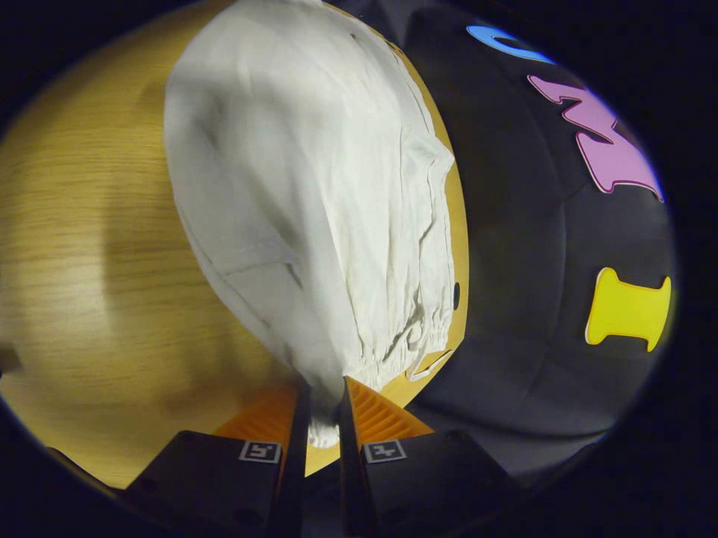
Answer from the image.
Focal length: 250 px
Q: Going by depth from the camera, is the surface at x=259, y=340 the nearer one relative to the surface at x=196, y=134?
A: No.
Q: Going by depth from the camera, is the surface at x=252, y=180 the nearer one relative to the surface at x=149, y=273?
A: No.
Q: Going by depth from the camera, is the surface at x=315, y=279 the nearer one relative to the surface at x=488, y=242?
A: Yes.
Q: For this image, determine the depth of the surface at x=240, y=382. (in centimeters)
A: ~9.4 centimetres.
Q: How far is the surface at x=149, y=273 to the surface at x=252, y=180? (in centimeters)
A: ~6.4 centimetres.
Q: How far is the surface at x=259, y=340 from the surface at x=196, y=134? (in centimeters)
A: ~11.5 centimetres.
